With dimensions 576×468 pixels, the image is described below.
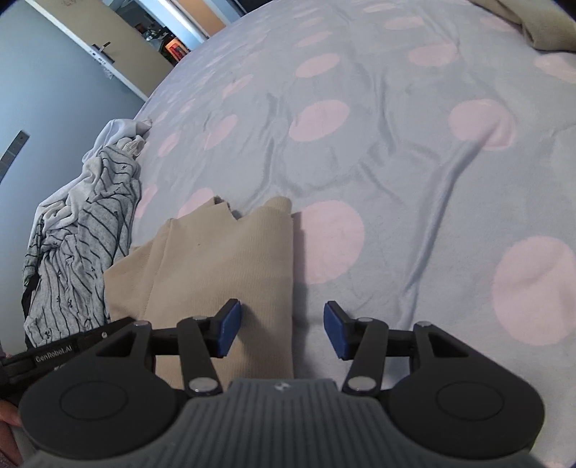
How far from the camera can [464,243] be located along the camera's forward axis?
13.7 cm

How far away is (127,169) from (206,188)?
0.279 m

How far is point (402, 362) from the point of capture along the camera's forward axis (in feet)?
0.383

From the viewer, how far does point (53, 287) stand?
1.317ft

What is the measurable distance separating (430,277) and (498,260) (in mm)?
45

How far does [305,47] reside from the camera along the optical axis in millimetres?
376

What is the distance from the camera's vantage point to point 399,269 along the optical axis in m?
0.154

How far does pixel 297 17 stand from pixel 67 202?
2.352 ft

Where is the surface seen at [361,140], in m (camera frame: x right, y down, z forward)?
(0.068, -0.089, 0.216)

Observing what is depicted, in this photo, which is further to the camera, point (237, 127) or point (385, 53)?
point (237, 127)

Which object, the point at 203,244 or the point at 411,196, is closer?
the point at 411,196

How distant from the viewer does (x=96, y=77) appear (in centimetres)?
119.4

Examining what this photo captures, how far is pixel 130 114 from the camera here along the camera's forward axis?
147.6 cm

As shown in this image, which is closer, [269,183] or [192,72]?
[269,183]

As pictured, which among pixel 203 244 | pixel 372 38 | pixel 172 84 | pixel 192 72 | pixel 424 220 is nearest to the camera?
pixel 424 220

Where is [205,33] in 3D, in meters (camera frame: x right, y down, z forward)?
(-0.864, -2.306, 2.218)

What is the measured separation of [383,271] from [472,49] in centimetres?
28.7

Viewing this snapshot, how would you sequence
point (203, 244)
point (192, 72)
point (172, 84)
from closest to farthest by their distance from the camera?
point (203, 244), point (192, 72), point (172, 84)

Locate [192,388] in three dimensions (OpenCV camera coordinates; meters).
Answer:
(-0.022, 0.034, 0.054)

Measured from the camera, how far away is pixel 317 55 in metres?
0.335

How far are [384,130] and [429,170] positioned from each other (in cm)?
6.2

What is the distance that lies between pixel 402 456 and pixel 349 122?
9.94 inches

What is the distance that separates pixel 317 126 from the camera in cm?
25.2
